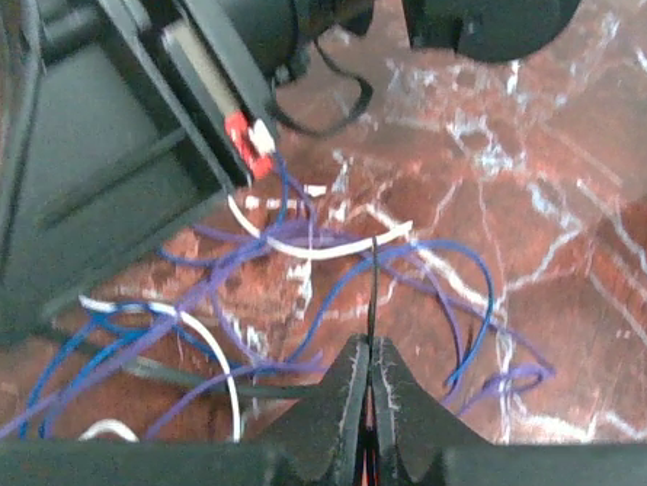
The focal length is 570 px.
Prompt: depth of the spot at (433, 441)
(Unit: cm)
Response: ~7.8 centimeters

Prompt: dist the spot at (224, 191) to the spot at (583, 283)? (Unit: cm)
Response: ~17.8 centimeters

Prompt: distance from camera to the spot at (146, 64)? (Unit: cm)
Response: ~16.6 centimeters

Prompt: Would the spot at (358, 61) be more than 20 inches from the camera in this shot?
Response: no

